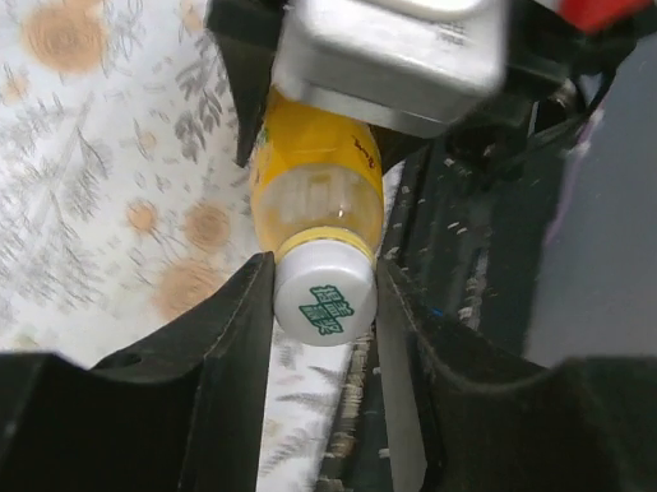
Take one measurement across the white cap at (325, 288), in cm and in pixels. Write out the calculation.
True size: about 3.0 cm
Endpoints: (325, 240), (325, 346)
Size in pixels = 346 - 240 = 106 px
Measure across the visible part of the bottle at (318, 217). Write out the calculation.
True size: about 4.6 cm
Endpoints: (253, 217), (383, 217)
Size in pixels = 383 - 253 = 130 px
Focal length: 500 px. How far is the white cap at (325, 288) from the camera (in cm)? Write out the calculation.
Depth = focal length * true size / size in pixels = 500 * 3.0 / 106 = 14.2 cm
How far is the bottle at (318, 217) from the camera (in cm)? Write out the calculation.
Depth = focal length * true size / size in pixels = 500 * 4.6 / 130 = 17.7 cm
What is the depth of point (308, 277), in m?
0.133
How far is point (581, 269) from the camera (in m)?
0.419
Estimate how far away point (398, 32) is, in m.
0.089
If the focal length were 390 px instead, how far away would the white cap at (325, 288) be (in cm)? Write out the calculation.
Depth = focal length * true size / size in pixels = 390 * 3.0 / 106 = 11.0 cm
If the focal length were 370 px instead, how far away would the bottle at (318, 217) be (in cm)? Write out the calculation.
Depth = focal length * true size / size in pixels = 370 * 4.6 / 130 = 13.1 cm
